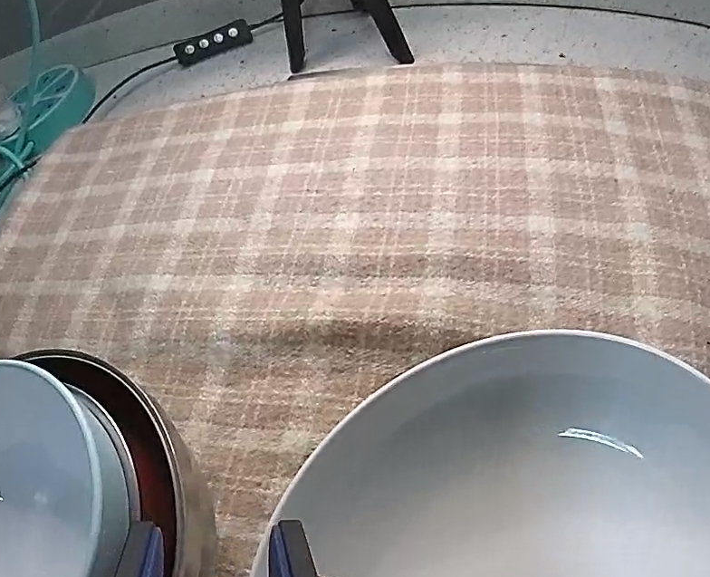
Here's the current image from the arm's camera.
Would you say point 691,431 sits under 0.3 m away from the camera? Yes
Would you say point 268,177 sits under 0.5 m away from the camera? Yes
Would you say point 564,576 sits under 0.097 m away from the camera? No
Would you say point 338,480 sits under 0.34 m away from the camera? Yes
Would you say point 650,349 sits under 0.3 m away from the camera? Yes
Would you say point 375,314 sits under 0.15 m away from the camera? No
